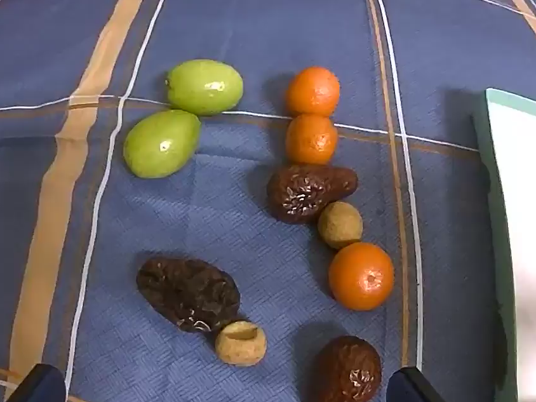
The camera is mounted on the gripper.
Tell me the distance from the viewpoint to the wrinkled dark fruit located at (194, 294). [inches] About 7.4 inches.
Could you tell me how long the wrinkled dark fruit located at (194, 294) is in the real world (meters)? It measures roughly 0.054 meters.
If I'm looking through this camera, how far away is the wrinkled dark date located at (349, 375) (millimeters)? Its depth is about 169 millimeters.
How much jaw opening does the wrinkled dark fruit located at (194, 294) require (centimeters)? My estimate is 3.6 centimeters.
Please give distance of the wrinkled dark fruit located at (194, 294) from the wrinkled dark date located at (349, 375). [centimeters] I get 8.4 centimeters.
